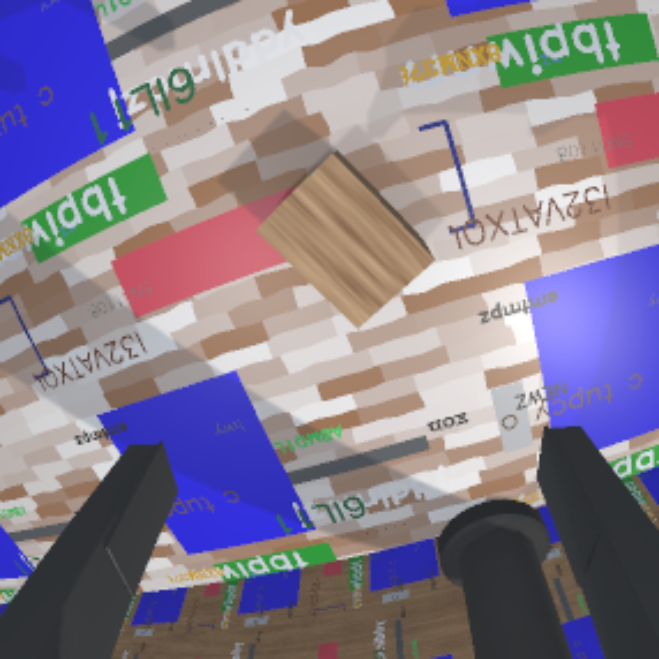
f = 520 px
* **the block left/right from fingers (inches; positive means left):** +0.3
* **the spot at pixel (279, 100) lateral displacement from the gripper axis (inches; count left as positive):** +1.8
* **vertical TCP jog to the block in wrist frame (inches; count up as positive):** +0.1
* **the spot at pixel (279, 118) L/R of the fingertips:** left
